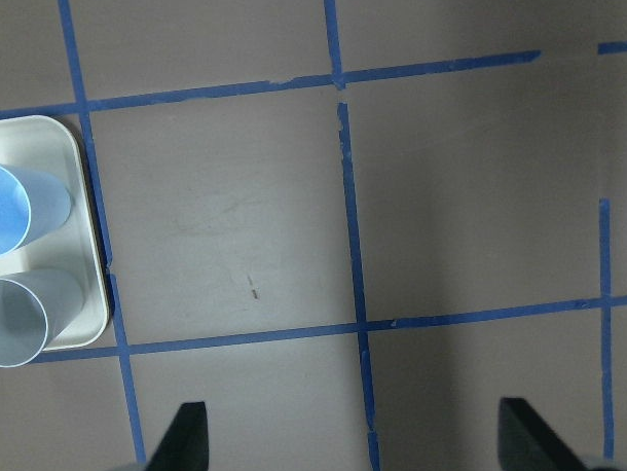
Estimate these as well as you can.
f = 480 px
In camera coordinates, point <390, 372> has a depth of 47.8 centimeters.
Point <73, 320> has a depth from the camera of 46.8 centimeters.
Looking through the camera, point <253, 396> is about 48.2 centimeters away.
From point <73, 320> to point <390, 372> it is 31.8 centimeters.
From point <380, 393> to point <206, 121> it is 31.6 centimeters.
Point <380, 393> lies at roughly 48.1 centimeters from the camera.
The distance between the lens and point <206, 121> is 44.3 centimeters.
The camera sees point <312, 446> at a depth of 49.0 centimeters.
